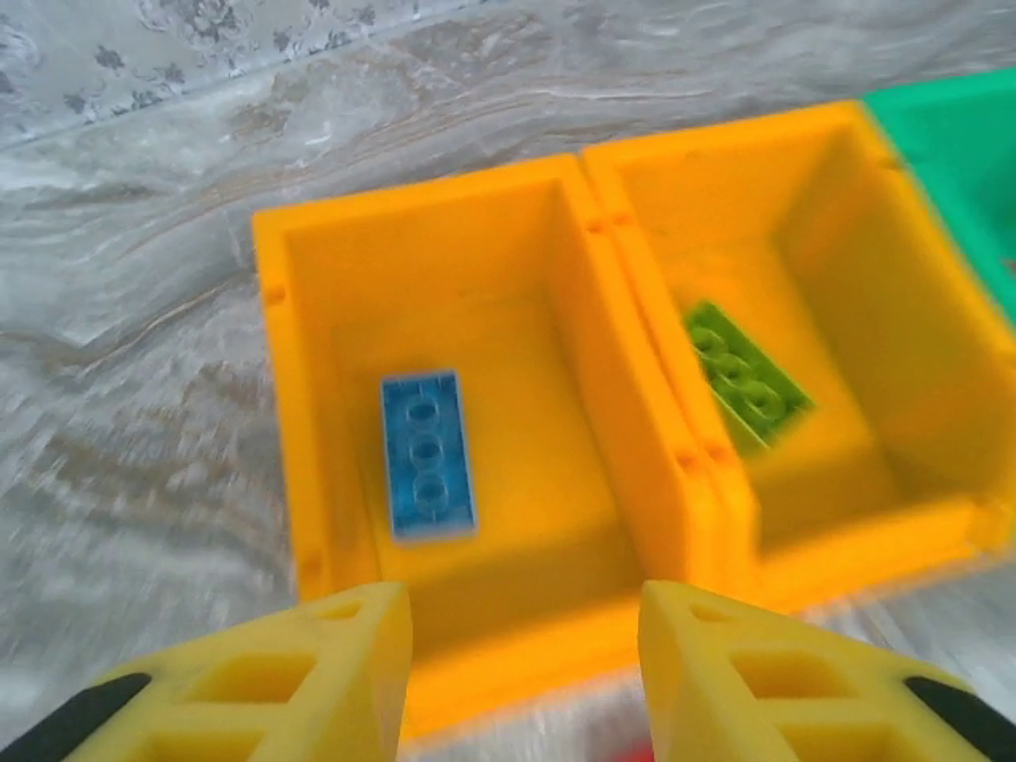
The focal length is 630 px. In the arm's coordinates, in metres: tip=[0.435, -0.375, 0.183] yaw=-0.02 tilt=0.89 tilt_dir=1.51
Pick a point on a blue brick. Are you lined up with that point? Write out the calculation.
Blue brick: pixel (426, 456)
Spot straight below the gripper: (504, 648)
Error right in the image ~ -0.030 m
Error up in the image ~ 0.068 m
Image right, in the arm's axes = (cos(yaw), sin(yaw)) = (cos(-0.02), sin(-0.02)) = (1.000, -0.020)
Image up, in the arm's axes = (-sin(yaw), cos(yaw)) = (0.020, 1.000)
Move = error right * image right + error up * image up = -0.030 * (1.000, -0.020) + 0.068 * (0.020, 1.000) = (-0.029, 0.069) m
New position = tip + move = (0.435, -0.375) + (-0.029, 0.069) = (0.406, -0.306) m
Length of the move = sqrt((-0.029)**2 + 0.069**2) = 0.075 m
Lined up (within 0.02 m)? 0.075 >= 0.02, so no
